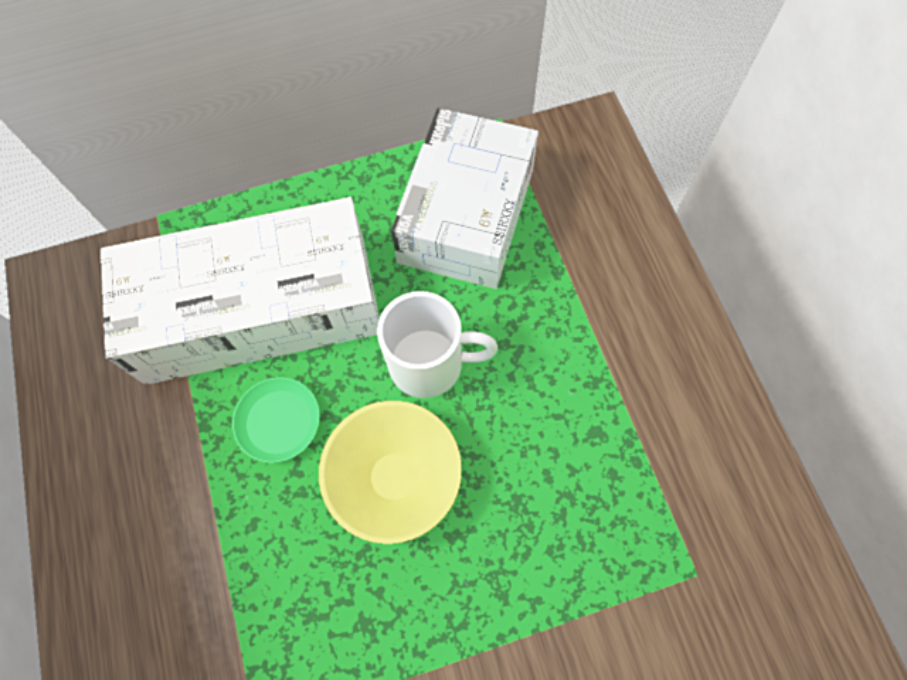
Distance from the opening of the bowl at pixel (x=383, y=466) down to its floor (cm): 3.6
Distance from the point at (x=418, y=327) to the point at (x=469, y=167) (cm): 17.5
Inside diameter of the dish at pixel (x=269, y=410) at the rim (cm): 8.4
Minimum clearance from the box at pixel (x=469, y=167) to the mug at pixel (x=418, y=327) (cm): 6.4
